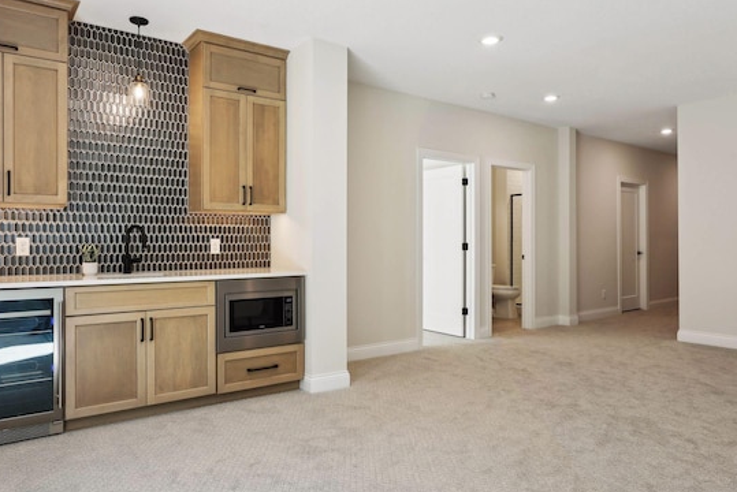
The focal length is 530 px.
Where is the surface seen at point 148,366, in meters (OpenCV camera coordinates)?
(-1.38, 0.76, 3.31)

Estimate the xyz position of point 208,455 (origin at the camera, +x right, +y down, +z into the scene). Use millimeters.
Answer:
(-833, 1091, 2761)

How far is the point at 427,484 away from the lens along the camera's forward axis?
97.2 inches

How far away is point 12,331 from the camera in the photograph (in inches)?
113

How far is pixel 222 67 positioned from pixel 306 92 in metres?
0.64

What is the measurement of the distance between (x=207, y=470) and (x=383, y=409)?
4.33 ft

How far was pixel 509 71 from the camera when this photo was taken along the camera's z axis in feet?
15.5

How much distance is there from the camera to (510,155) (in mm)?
6434

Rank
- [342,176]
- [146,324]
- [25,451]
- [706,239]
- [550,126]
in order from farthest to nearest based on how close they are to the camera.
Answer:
1. [550,126]
2. [706,239]
3. [342,176]
4. [146,324]
5. [25,451]

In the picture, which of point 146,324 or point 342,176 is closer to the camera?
point 146,324

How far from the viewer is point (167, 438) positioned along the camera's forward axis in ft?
9.87

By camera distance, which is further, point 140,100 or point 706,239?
point 706,239

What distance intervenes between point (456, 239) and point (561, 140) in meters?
2.18

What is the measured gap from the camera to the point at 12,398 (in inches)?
113

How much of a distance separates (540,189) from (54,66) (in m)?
5.50

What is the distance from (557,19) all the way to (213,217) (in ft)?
9.41

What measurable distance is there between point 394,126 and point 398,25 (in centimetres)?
159

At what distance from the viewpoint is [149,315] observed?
3310 millimetres

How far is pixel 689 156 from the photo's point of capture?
19.3ft

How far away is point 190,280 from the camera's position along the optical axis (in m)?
3.45

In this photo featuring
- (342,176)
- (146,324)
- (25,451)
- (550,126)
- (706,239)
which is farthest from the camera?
(550,126)

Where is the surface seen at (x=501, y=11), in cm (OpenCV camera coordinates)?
(86, -153, 351)

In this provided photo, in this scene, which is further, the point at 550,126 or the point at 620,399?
the point at 550,126
